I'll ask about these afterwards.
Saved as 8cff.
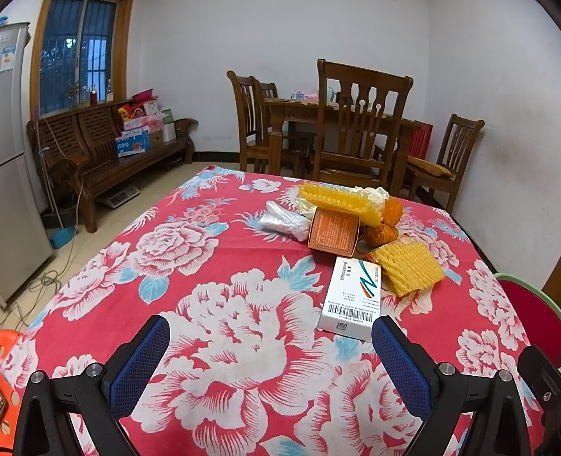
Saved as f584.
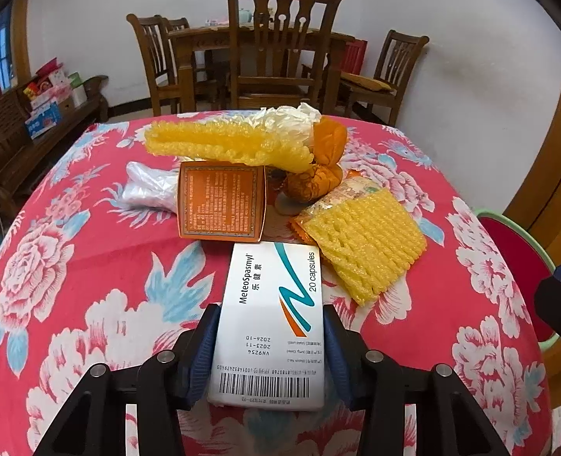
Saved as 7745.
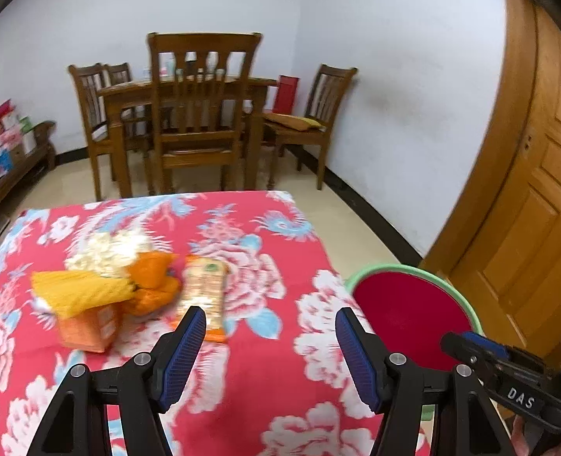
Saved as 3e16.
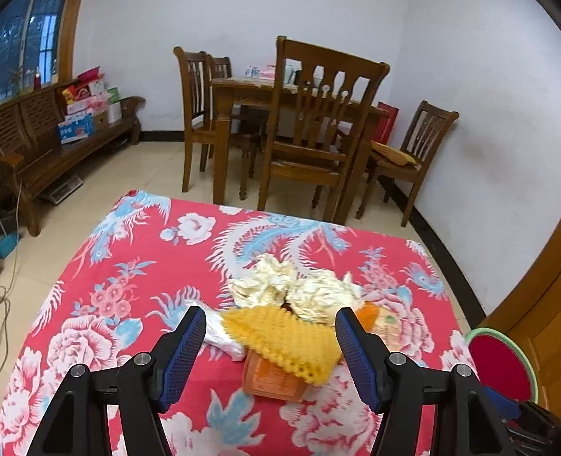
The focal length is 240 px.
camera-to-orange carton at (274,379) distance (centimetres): 15.3
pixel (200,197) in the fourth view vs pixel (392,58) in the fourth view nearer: pixel (200,197) in the fourth view
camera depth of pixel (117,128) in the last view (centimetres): 175.8
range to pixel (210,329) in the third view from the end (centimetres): 9.6
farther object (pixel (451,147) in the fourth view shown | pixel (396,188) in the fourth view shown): pixel (396,188) in the fourth view shown
